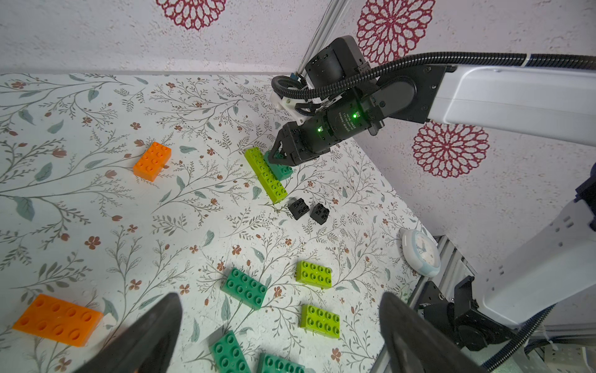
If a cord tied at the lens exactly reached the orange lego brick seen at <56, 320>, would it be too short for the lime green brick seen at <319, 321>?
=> yes
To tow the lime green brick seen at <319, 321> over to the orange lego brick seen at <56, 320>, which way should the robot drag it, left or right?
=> left
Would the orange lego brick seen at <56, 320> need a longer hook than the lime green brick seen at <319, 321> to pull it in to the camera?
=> no
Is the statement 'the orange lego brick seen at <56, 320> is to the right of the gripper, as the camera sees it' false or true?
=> false
